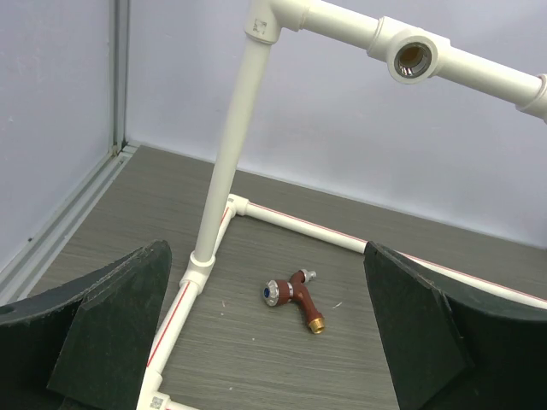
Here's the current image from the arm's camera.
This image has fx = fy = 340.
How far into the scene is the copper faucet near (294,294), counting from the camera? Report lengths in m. 0.504m.
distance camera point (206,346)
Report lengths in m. 0.427m.
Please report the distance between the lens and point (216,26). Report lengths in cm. 62.2cm.
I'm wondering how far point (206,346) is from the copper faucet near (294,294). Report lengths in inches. 5.8in.
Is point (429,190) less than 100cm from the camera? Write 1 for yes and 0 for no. 1
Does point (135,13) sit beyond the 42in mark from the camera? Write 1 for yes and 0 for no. 0
